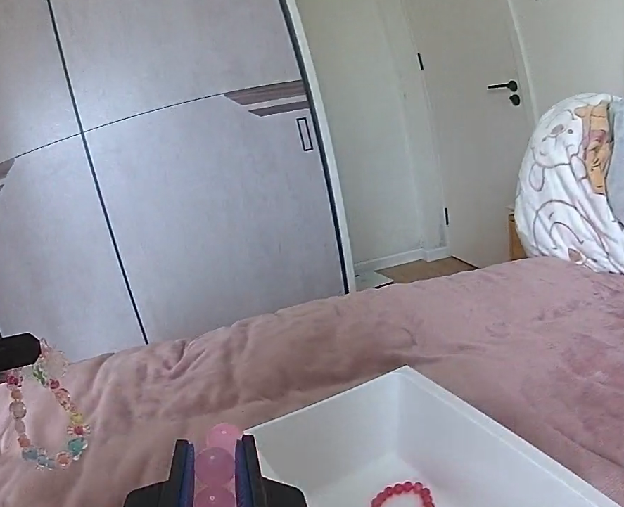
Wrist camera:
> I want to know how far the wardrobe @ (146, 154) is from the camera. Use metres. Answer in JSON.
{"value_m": 1.593}
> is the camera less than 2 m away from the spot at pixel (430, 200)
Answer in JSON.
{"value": false}
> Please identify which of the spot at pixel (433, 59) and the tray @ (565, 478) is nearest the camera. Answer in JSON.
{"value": "tray @ (565, 478)"}
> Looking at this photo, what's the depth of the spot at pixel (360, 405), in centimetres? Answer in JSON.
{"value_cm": 37.4}
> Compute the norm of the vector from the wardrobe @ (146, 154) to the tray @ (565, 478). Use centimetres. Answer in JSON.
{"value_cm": 167.7}
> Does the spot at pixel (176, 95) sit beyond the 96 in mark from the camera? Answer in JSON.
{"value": false}
